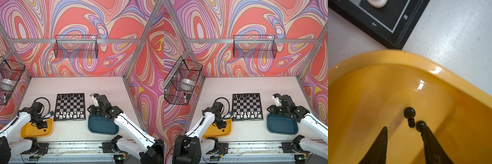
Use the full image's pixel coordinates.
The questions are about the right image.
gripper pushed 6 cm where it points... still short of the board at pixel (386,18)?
No

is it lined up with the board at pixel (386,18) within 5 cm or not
No

